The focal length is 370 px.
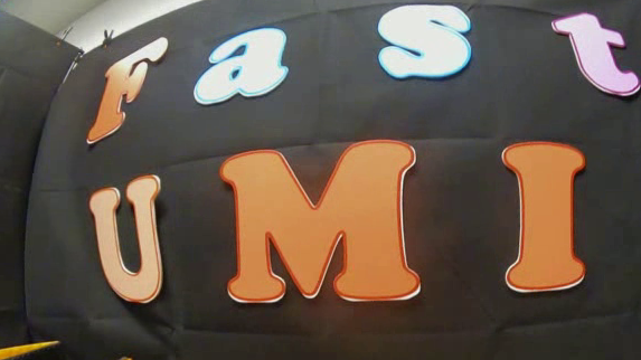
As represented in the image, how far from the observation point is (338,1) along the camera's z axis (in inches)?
28.82

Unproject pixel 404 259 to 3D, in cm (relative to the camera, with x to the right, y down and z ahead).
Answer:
(14.1, 15.3, 57.8)

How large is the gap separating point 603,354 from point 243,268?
735 millimetres

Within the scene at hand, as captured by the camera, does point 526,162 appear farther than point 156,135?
No

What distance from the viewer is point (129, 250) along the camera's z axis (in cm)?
72.0

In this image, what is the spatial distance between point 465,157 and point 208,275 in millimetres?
544

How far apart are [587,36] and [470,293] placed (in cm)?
71.2

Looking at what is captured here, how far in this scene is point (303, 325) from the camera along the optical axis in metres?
0.600

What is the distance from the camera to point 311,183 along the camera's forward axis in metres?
0.642

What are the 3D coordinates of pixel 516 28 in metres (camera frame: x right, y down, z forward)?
(0.377, -0.401, 0.630)

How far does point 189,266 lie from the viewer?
26.58 inches

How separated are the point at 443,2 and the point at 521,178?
1.575 ft

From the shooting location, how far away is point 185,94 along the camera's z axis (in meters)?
0.755

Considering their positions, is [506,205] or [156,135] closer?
[506,205]

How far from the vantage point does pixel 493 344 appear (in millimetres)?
511

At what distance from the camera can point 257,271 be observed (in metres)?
0.633

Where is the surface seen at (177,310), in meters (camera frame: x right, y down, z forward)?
(-0.317, 0.282, 0.669)

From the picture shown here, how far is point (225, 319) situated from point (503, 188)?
0.594m

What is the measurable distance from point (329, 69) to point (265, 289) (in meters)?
0.485

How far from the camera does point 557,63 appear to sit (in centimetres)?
59.3
